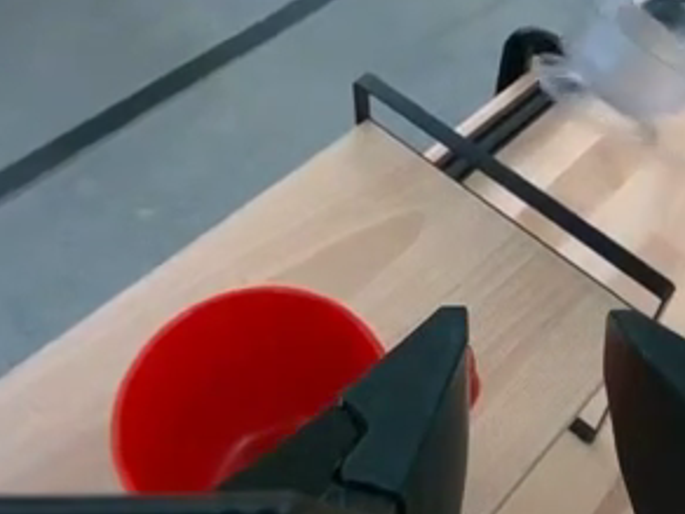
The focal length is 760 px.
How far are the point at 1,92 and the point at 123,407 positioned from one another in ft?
5.866

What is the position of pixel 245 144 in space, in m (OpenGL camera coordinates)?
(-0.205, 0.249, -1.717)

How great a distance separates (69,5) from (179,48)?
0.337 metres

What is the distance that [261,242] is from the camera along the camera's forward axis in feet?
1.300

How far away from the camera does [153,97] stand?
5.955ft

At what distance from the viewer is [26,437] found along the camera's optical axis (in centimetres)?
34.6

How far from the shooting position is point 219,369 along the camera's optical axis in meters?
0.285

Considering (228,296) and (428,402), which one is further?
(228,296)

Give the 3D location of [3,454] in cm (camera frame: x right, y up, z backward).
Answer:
(-13.6, -8.0, -34.3)

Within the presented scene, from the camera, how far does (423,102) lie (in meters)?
1.768

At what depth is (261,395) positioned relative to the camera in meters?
0.302

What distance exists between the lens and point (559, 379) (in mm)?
340

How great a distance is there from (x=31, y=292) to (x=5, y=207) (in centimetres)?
22.6

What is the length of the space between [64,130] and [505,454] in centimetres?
163.2

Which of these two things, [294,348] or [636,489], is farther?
[294,348]

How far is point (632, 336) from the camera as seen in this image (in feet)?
0.295

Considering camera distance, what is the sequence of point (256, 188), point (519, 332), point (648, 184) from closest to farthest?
point (519, 332), point (648, 184), point (256, 188)

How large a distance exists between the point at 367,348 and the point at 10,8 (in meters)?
2.038

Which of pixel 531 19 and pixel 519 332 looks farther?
pixel 531 19

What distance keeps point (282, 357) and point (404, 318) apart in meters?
0.089

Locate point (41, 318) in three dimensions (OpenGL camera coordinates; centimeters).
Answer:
(-53.5, -10.7, -149.5)

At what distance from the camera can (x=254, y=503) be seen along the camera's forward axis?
3.8 centimetres

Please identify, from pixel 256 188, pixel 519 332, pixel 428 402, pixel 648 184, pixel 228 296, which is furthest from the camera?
pixel 256 188
